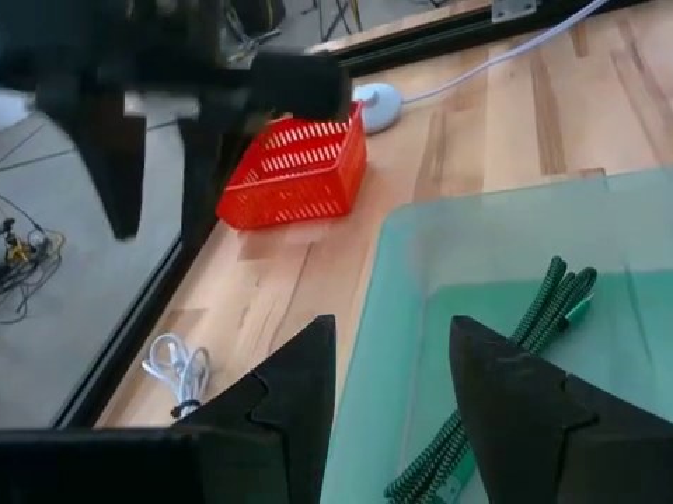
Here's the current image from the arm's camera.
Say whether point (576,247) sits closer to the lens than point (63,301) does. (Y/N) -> Y.
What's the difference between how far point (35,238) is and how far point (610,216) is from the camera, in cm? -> About 247 cm.
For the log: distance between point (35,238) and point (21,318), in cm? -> About 68 cm.
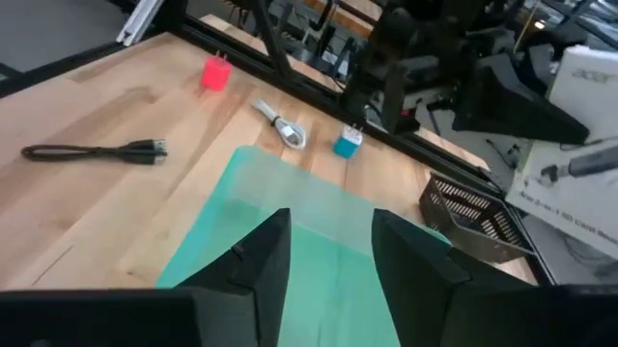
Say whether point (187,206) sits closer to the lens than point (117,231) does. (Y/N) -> N.
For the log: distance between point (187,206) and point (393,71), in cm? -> About 23 cm.
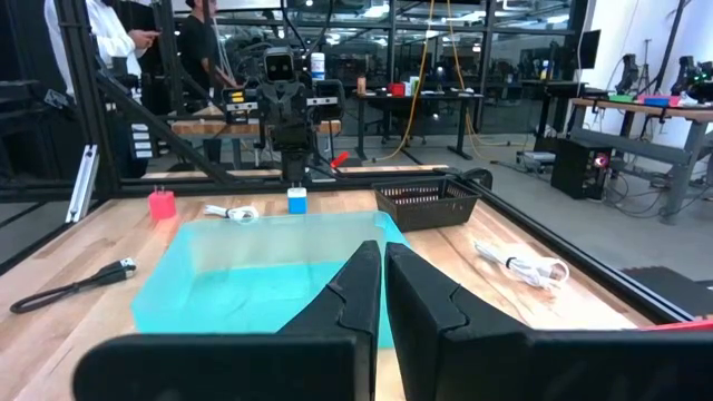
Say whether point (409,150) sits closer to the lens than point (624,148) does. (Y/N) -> N.
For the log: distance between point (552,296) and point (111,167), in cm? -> About 75 cm.
